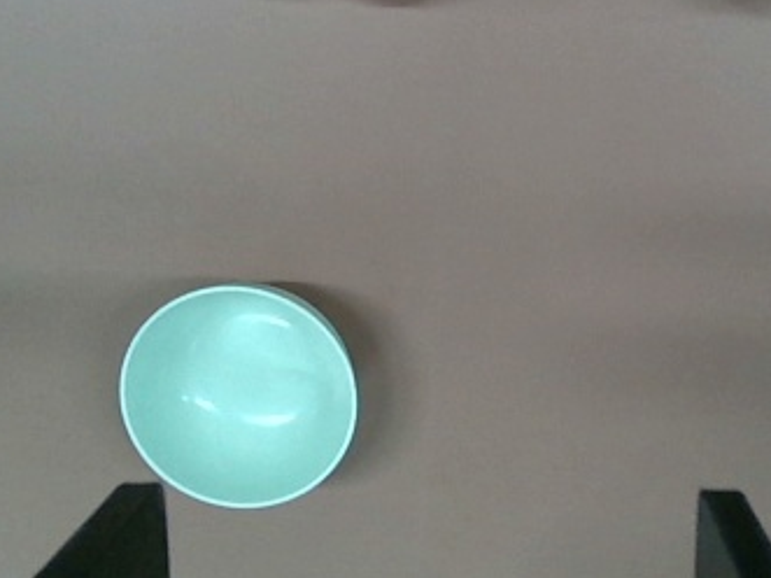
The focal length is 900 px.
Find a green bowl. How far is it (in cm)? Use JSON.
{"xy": [238, 376], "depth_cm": 55.8}
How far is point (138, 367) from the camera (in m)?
0.520
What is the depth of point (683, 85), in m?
0.530
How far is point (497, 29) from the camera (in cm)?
52.5
